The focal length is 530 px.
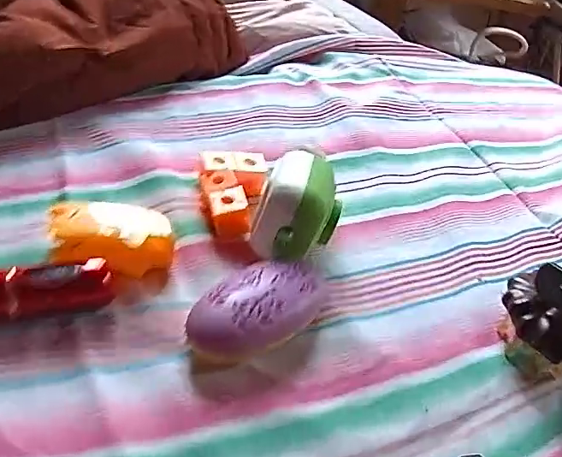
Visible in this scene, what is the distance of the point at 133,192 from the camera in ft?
1.051

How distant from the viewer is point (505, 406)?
0.237m

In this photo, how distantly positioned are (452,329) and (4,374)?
22.9 cm

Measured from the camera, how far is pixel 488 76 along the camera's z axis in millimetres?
587

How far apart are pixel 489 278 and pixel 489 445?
120 mm

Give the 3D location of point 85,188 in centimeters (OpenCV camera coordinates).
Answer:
(-12.2, -2.7, 31.7)

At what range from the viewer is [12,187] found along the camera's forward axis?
12.14 inches

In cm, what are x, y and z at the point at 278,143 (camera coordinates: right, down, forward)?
(-0.1, -6.3, 38.8)

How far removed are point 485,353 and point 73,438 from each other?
21.0 cm

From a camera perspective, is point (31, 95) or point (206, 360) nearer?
point (206, 360)

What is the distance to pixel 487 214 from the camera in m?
0.365

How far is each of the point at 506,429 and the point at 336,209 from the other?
0.476 ft

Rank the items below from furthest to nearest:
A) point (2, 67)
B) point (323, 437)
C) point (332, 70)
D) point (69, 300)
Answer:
point (332, 70)
point (2, 67)
point (69, 300)
point (323, 437)

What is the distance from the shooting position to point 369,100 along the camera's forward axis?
1.501 feet

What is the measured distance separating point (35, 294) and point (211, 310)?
84mm

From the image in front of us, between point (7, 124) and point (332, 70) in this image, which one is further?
point (332, 70)

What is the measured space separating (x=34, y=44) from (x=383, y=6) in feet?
2.321

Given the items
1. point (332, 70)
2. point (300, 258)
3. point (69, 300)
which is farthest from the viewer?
point (332, 70)

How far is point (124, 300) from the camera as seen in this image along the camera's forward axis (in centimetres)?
25.4

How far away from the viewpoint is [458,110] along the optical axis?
0.487 meters

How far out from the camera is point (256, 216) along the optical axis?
0.275 metres

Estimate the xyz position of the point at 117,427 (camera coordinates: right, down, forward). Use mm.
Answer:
(-67, 81, 198)

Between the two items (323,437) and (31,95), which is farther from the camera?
(31,95)
